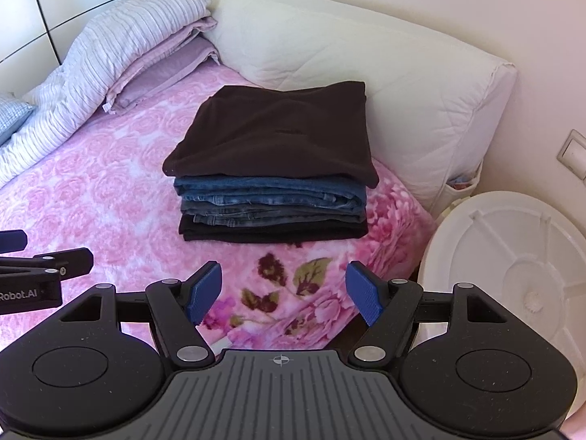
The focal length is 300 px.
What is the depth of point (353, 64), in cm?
58.6
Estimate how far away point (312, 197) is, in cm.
47.1
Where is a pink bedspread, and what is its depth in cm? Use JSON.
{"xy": [102, 194], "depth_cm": 63.4}
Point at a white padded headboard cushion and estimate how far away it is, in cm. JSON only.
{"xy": [437, 93], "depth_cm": 45.3}
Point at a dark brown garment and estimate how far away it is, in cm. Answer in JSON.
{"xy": [322, 230], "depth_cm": 49.9}
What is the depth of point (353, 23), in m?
0.556
